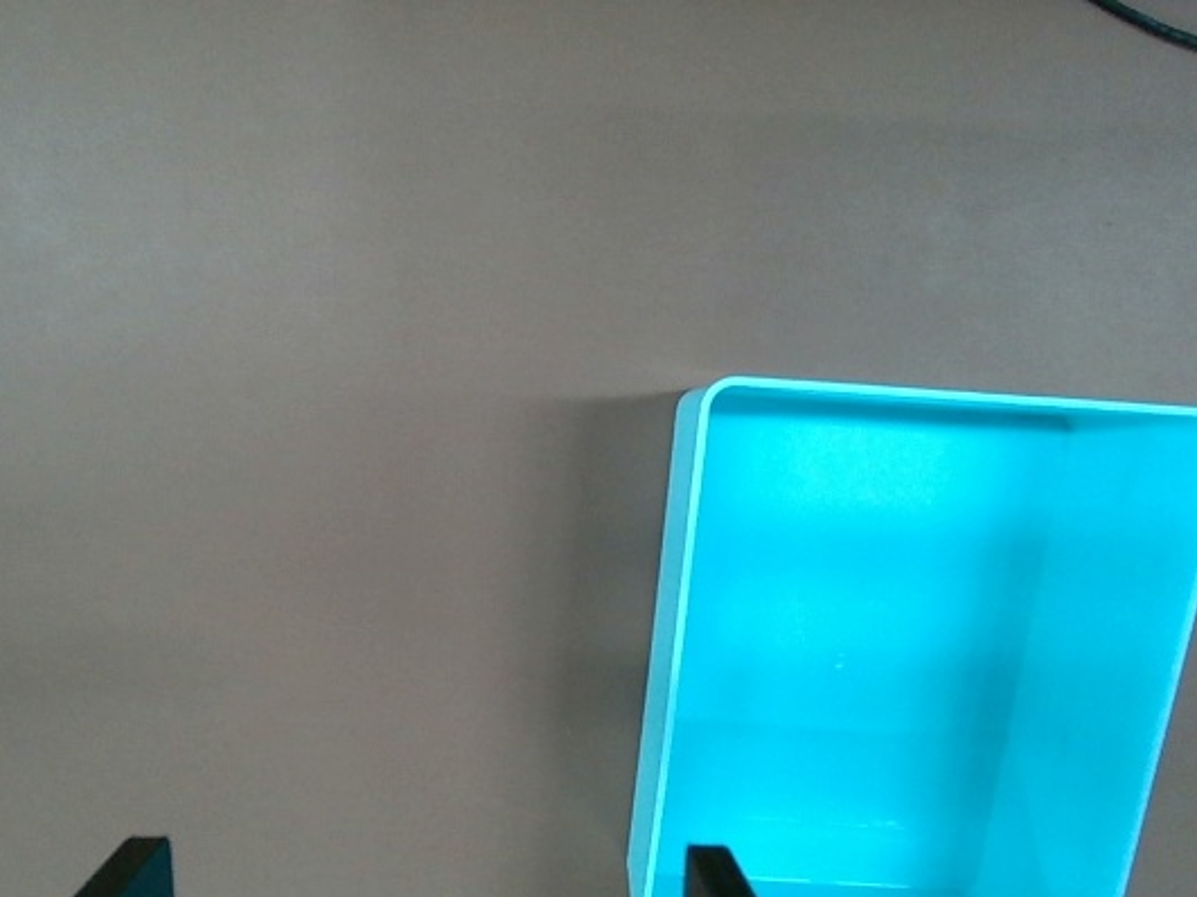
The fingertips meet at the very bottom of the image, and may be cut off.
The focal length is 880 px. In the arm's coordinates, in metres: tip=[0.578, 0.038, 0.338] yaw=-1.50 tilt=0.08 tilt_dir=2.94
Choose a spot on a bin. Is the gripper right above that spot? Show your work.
Bin: pixel (670, 675)
Where the gripper would land: (482, 534)
Offset right in the picture ≈ 0.092 m
Offset up in the picture ≈ -0.053 m
Picture right, in the arm's axes = (cos(yaw), sin(yaw)) = (cos(-1.50), sin(-1.50)) = (0.071, -0.997)
Picture up, in the arm's axes = (-sin(yaw), cos(yaw)) = (0.997, 0.071)
Move = offset right × picture right + offset up × picture up = 0.092 × (0.071, -0.997) + (-0.053) × (0.997, 0.071) = (-0.046, -0.095) m
New position = tip + move = (0.578, 0.038) + (-0.046, -0.095) = (0.532, -0.057) m
Length of the move = √((-0.046)² + (-0.095)²) = 0.106 m
Lined up (within 0.02 m)? 0.106 ≥ 0.02, so no
